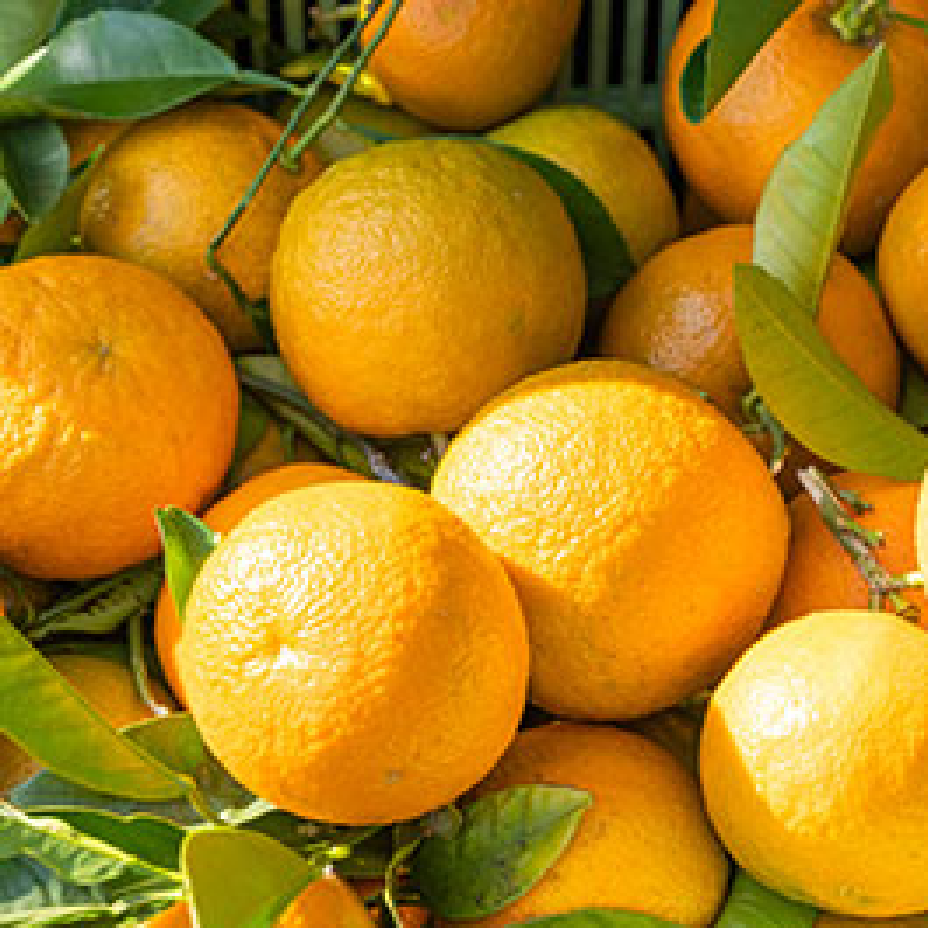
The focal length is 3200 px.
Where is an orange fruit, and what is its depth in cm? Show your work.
Location: (621, 534)
Endpoints: (537, 376), (702, 688)
Apparent size = √((702 - 537)² + (688 - 376)²) = 353 px
Actual size ≈ 7.7 cm
Depth = focal length × actual size / apparent size = 3200 × 7.7 / 353 = 69.8 cm
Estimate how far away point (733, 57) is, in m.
0.778
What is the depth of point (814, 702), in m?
0.673
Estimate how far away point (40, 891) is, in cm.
65.6
